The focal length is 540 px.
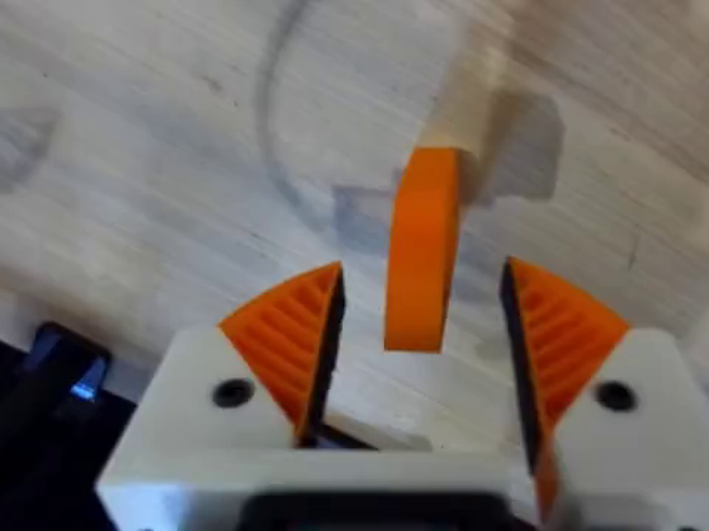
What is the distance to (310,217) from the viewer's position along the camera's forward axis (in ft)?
0.879

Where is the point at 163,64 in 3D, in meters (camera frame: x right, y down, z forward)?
(-0.082, -0.088, 0.243)

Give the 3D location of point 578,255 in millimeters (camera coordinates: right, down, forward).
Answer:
(105, -5, 245)

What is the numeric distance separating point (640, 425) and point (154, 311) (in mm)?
273

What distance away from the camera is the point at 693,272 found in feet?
0.776

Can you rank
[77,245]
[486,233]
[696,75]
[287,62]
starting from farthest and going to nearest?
1. [77,245]
2. [486,233]
3. [287,62]
4. [696,75]

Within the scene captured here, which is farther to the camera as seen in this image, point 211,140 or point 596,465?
point 211,140

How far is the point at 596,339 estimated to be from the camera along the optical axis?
158 mm

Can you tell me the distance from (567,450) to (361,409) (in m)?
0.224

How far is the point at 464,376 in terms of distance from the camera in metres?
0.302

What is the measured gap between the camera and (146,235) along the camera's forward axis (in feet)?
0.976

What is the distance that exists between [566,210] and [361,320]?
123 mm

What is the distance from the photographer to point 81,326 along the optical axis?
34.9 centimetres

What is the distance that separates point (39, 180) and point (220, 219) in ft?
0.316

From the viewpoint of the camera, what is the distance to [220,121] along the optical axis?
9.90 inches

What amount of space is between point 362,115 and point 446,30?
0.164 feet

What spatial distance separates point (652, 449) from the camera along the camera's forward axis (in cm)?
12.3

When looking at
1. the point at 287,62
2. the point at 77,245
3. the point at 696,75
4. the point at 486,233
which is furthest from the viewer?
the point at 77,245

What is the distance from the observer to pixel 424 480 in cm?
11.1

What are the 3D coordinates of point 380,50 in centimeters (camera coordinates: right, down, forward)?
(1.1, -8.7, 21.8)

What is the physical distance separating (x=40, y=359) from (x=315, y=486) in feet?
0.985

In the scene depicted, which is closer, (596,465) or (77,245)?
(596,465)

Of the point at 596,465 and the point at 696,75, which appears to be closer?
the point at 596,465
